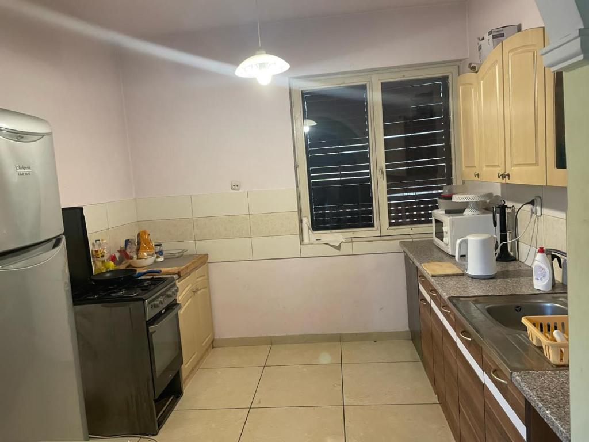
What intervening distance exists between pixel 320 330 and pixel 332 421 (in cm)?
126

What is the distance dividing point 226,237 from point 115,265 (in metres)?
0.95

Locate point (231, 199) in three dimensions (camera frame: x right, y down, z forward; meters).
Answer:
(-0.56, -0.19, 3.83)

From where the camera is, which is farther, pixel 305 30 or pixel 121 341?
pixel 305 30

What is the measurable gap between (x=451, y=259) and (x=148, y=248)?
2.34 metres

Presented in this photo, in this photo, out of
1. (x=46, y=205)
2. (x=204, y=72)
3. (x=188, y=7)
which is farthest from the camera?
(x=204, y=72)

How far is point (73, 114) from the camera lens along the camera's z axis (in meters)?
3.12

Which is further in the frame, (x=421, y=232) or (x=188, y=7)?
(x=421, y=232)

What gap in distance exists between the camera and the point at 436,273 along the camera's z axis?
2.53 metres

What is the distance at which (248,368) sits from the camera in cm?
348

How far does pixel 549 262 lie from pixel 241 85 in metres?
2.74

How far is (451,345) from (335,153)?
82.4 inches

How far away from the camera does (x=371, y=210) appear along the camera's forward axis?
3.83 metres

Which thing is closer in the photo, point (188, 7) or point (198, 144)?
point (188, 7)

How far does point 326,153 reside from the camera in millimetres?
3824

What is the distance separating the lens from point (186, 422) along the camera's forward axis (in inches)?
109

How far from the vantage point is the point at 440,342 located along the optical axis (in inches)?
97.2

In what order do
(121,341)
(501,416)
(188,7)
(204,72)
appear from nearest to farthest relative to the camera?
(501,416) < (121,341) < (188,7) < (204,72)

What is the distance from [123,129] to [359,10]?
7.46ft

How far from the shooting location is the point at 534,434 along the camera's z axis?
124cm

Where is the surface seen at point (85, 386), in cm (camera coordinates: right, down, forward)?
(-127, 100, 259)

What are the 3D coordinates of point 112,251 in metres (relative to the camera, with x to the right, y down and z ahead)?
(-1.47, 0.25, 3.45)

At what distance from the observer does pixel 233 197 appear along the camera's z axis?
3828 millimetres
